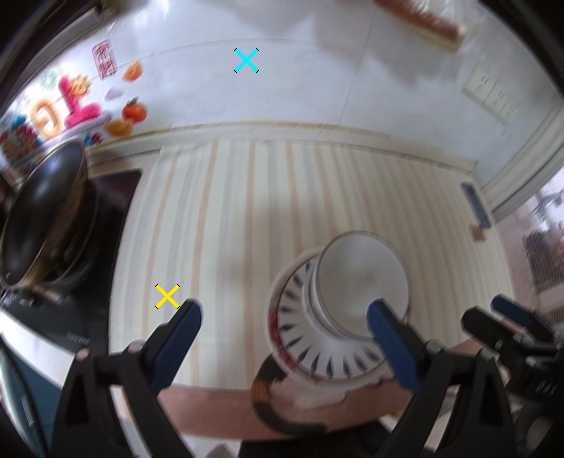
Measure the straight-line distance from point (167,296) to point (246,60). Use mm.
409
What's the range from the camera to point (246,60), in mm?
270
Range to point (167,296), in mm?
292
